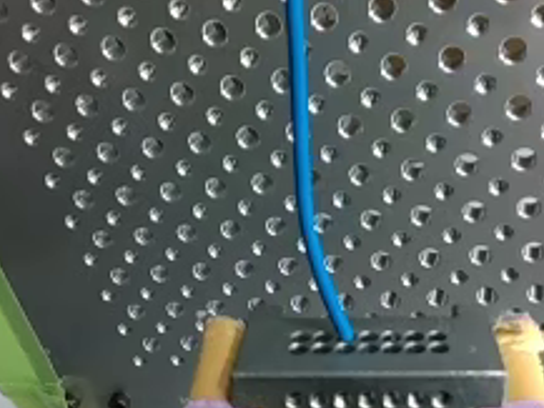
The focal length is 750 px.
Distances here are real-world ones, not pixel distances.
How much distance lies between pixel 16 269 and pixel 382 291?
169 mm

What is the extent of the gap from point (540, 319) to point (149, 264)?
0.547ft

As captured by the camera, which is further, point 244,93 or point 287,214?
point 287,214

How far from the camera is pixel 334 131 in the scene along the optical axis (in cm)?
27.5

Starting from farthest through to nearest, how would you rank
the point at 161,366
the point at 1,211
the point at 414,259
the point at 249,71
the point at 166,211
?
the point at 161,366 → the point at 1,211 → the point at 166,211 → the point at 414,259 → the point at 249,71

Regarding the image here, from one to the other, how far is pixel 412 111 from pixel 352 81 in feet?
0.077

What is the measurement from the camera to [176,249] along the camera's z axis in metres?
0.326

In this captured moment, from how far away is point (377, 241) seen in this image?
29.4 centimetres

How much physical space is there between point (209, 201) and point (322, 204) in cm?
4.7

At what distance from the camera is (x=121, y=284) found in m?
0.346

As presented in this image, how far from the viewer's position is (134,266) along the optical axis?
1.106ft

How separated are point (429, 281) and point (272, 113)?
0.091m

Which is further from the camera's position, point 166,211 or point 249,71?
point 166,211

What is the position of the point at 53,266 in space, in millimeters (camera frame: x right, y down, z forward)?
(-97, 28, 351)

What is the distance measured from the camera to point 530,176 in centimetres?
26.2

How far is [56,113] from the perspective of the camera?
0.306 m

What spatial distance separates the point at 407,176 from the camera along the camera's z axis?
277 mm

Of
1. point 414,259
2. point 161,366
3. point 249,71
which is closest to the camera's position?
point 249,71

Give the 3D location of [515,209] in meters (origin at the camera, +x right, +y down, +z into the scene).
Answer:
(0.089, 0.002, 0.270)

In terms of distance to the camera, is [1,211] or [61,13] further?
[1,211]

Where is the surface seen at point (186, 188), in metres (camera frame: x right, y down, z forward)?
(-0.034, -0.006, 0.307)

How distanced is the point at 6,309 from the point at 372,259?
0.183 m

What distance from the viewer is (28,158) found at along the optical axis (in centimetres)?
32.2
